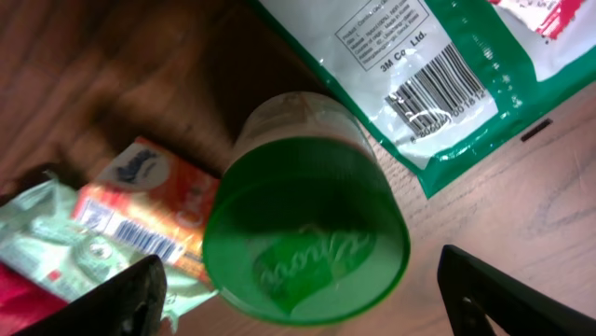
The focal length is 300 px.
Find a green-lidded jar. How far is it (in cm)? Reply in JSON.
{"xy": [307, 242], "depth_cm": 9.1}
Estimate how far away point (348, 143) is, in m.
0.102
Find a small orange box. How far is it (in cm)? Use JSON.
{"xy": [145, 203], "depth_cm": 12.7}
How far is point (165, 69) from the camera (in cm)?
14.8
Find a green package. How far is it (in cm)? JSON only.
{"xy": [445, 76], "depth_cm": 13.8}
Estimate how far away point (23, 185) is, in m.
0.179
